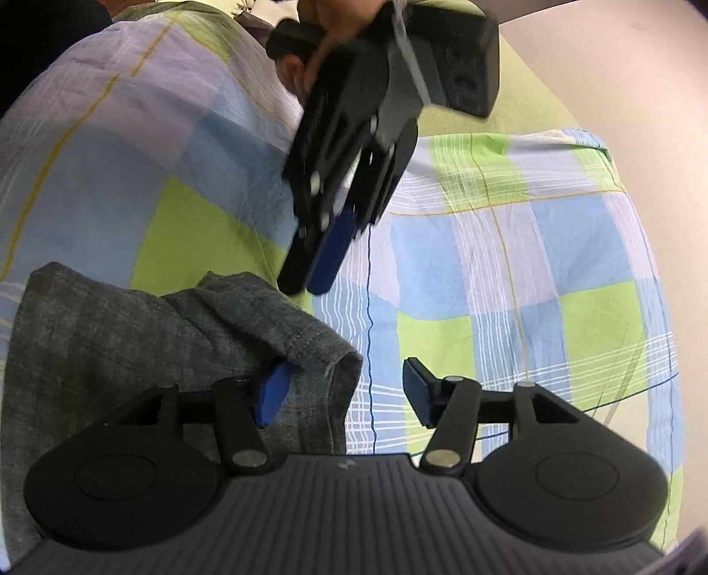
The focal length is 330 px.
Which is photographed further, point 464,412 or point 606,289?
point 606,289

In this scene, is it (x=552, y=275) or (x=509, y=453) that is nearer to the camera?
(x=509, y=453)

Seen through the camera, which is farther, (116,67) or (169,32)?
(169,32)

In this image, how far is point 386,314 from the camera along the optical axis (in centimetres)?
35.5

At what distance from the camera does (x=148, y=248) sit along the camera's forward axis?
6.15 inches

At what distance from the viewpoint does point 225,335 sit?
14.8 cm

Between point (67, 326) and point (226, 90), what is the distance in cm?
21.6

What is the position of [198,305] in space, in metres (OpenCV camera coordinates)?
(-0.070, 0.010, 0.147)

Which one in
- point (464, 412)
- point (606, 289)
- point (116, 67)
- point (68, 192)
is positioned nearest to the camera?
point (464, 412)

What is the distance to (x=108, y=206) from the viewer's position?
0.137 metres

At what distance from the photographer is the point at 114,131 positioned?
0.140m

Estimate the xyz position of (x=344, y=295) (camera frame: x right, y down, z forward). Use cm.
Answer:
(-0.2, 1.0, 30.1)

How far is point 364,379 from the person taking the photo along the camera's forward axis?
0.939ft

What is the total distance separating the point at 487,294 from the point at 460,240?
0.314ft

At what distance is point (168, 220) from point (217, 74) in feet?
0.456

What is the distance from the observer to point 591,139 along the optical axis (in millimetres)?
492

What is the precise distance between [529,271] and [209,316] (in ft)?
1.508

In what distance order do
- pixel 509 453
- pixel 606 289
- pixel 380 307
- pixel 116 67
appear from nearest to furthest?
pixel 509 453
pixel 116 67
pixel 380 307
pixel 606 289

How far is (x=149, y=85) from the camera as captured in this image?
0.160 metres

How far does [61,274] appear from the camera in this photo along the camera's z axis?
96 millimetres

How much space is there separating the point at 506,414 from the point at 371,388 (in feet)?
0.693

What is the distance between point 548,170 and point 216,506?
636 mm

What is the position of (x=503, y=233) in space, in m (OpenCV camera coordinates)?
(0.247, -0.080, 0.484)
